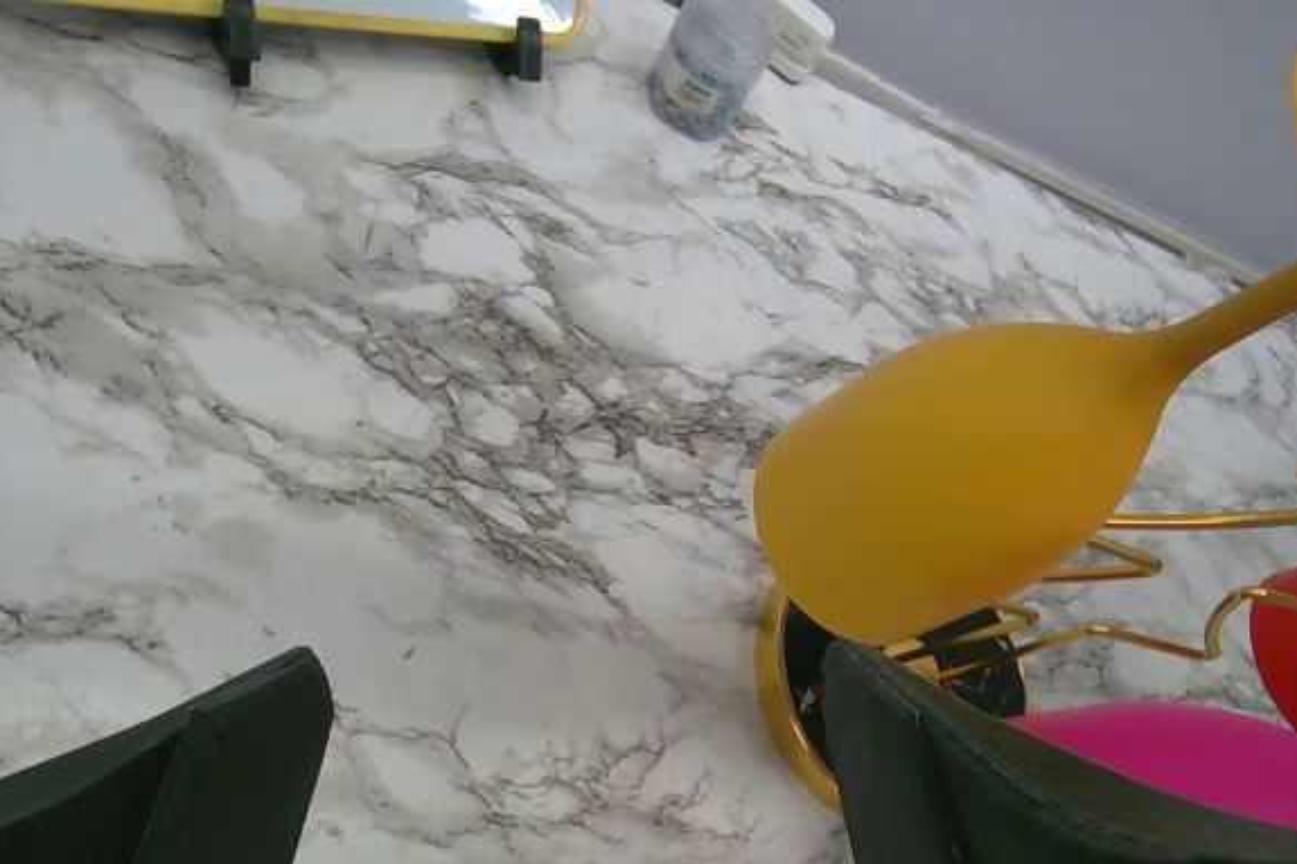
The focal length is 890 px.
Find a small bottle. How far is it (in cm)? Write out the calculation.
Location: (716, 55)
Edge pixels: (665, 41), (754, 85)
Size in pixels = sqrt((754 - 665)^2 + (85 - 41)^2) = 99 px
Real size: about 5.7 cm
Distance from the camera = focal length * real size / size in pixels = 890 * 5.7 / 99 = 51.2 cm
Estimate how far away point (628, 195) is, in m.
0.500
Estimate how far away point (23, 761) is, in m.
0.302
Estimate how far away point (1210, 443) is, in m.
0.645
